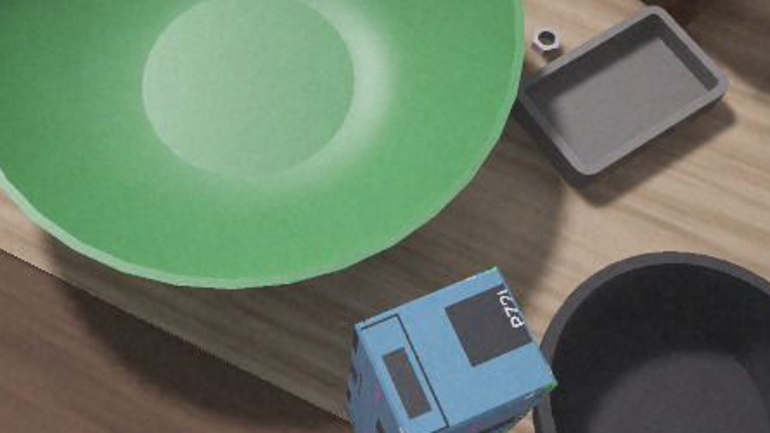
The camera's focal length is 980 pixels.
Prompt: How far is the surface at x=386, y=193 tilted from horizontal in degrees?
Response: 44 deg

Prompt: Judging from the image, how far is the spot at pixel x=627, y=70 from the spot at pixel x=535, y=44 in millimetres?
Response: 35 mm

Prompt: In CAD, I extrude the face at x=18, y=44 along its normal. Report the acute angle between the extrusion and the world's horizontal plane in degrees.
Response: 38 deg

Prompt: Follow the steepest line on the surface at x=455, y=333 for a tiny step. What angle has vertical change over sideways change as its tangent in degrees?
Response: 0 deg

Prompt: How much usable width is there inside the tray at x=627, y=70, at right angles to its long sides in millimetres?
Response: 36 mm

